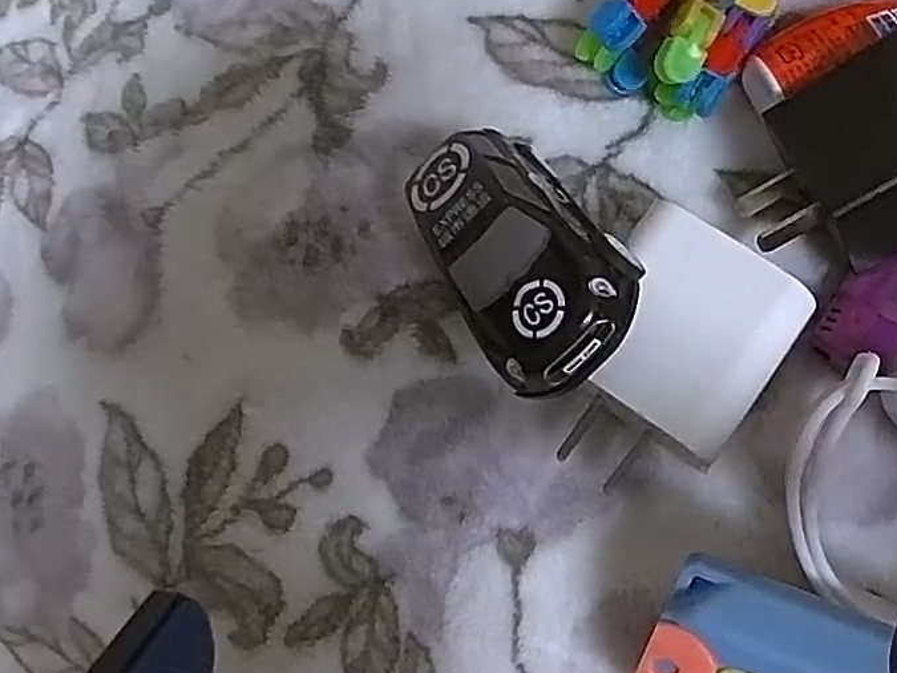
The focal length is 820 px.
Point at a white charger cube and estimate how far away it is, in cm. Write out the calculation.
Location: (718, 318)
Opposite edges: (628, 413), (743, 244)
Size in the image = √((743 - 628)² + (413 - 244)²) = 204 px
Physical size ≈ 4.2 cm
Distance from the camera = focal length × physical size / size in the image = 820 × 4.2 / 204 = 16.9 cm
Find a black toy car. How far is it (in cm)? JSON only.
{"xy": [548, 294], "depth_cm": 15.2}
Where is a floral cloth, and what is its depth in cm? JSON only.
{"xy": [53, 301], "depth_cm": 22.2}
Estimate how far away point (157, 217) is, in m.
0.222
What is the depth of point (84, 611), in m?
0.193
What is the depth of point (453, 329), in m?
0.197
